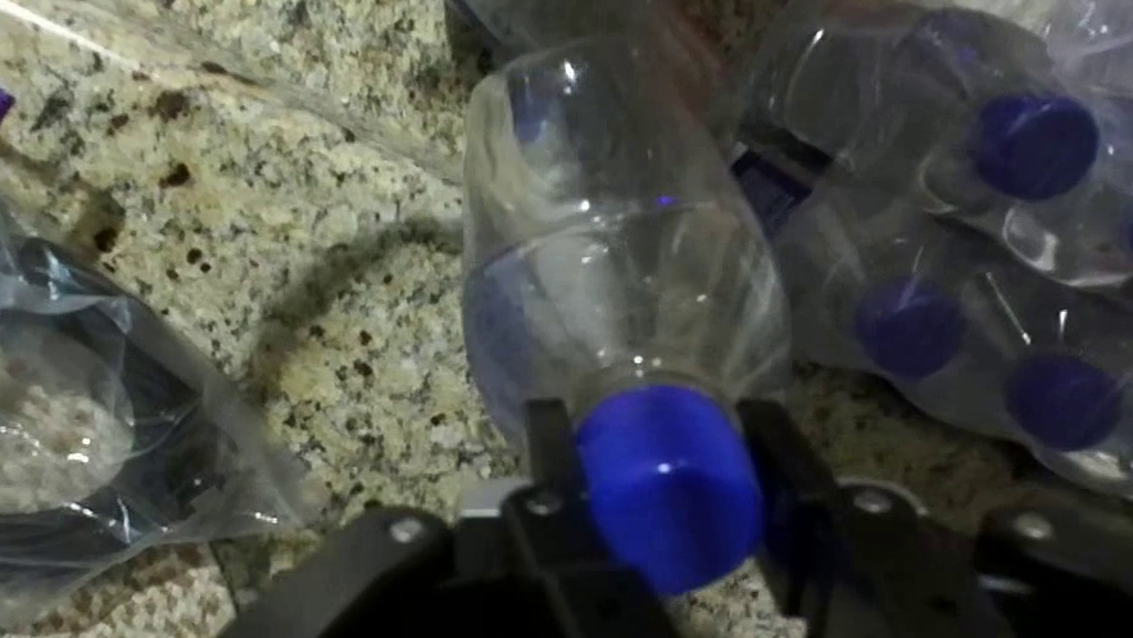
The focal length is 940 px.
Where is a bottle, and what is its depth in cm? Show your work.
Location: (622, 301)
Edges: (472, 373), (772, 262)
Span in pixels = √((772 − 472)² + (373 − 262)²) = 320 px
Actual span ≈ 6.2 cm
Depth = focal length × actual span / span in pixels = 940 × 6.2 / 320 = 18.2 cm
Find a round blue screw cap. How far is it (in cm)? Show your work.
Location: (674, 489)
Edges: (633, 389), (709, 583)
Span in pixels = √((709 − 633)² + (583 − 389)²) = 208 px
Actual span ≈ 3.2 cm
Depth = focal length × actual span / span in pixels = 940 × 3.2 / 208 = 14.5 cm
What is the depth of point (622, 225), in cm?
17.9
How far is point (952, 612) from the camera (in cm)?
9.8
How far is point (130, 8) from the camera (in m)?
0.394
